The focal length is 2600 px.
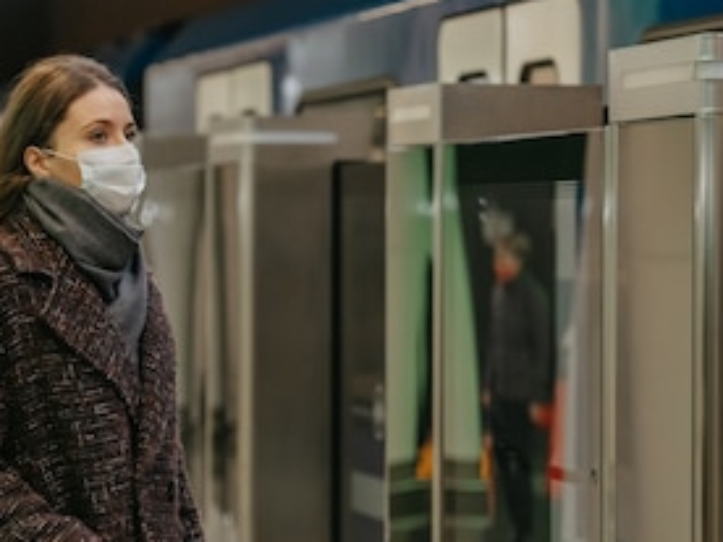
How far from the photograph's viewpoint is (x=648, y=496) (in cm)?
443

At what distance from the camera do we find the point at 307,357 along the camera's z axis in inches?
278

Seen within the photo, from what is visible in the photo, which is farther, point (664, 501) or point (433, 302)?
point (433, 302)

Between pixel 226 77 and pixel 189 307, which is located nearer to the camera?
pixel 189 307

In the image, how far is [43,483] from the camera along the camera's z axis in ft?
12.5

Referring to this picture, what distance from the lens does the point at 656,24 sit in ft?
20.2

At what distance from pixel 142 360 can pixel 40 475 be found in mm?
267

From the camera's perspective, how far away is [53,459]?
3.81 meters

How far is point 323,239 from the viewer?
702 centimetres

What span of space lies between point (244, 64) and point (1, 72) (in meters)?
18.8

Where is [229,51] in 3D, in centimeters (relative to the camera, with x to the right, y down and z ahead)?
(-52, -87, 1029)

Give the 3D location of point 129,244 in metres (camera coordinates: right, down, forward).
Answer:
(-0.35, -0.04, 3.96)

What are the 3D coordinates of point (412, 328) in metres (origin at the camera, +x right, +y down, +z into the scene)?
(0.11, 0.12, 5.60)

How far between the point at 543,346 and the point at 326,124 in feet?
5.93

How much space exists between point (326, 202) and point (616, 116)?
2.65 metres

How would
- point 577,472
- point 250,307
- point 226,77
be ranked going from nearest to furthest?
point 577,472 < point 250,307 < point 226,77

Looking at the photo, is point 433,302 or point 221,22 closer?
point 433,302

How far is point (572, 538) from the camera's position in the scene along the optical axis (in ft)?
17.2

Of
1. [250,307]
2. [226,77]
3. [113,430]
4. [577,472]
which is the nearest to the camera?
[113,430]

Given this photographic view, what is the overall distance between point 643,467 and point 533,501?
3.01 ft

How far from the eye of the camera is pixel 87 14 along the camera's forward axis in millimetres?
18263

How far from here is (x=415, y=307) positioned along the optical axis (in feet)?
18.4

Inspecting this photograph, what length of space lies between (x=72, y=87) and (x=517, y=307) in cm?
159
